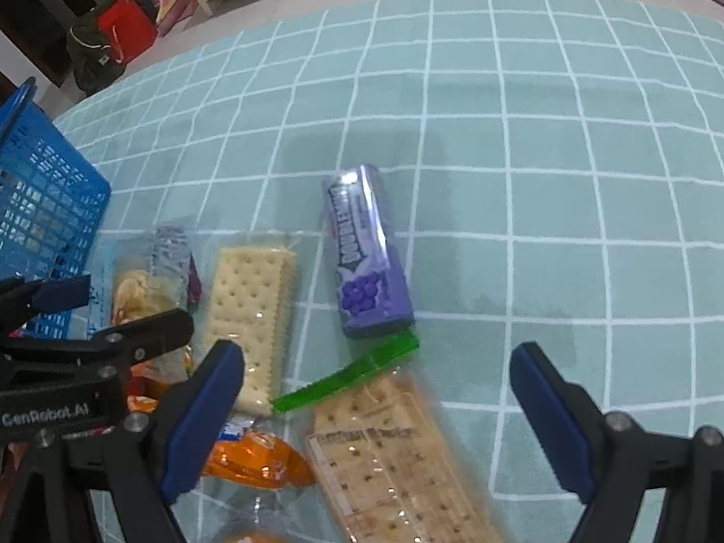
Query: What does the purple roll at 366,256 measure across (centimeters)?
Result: 2.5
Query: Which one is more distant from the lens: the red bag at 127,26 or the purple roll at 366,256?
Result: red bag
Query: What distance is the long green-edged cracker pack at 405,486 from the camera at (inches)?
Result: 4.7
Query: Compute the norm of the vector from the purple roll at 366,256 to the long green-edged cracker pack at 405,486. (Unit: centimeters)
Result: 9.5
